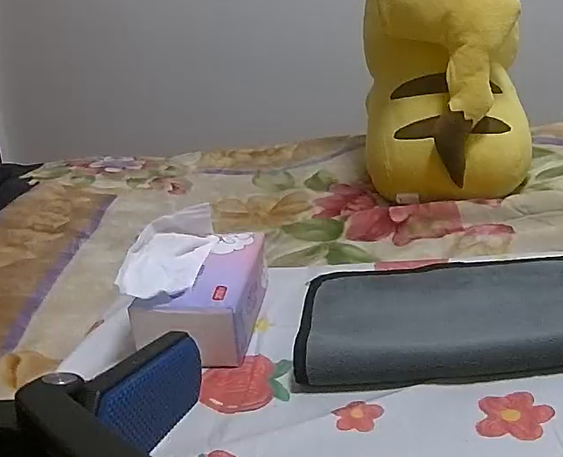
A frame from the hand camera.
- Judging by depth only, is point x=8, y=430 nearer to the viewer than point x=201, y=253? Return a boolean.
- true
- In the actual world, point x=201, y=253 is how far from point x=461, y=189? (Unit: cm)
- roughly 40.3 cm
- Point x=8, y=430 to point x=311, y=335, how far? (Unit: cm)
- roughly 42.7 cm
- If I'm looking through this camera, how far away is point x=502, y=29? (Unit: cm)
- roughly 77.0 cm
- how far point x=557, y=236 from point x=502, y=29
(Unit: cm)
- roughly 27.6 cm
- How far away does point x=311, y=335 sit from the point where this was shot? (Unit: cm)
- roughly 51.3 cm
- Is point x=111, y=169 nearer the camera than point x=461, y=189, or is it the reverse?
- point x=461, y=189
